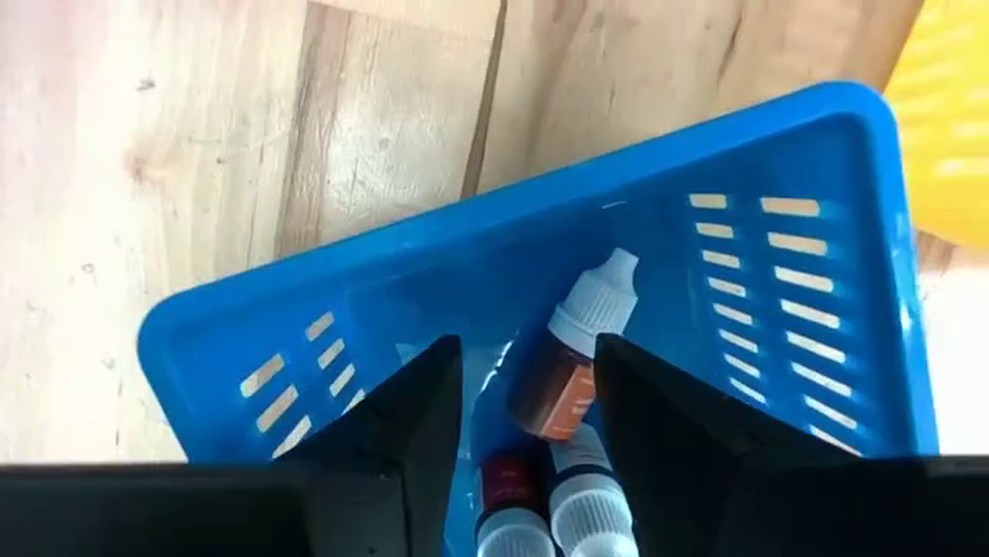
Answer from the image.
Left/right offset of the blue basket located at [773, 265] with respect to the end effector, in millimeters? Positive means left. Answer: -44
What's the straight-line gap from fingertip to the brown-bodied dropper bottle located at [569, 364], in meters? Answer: 0.011
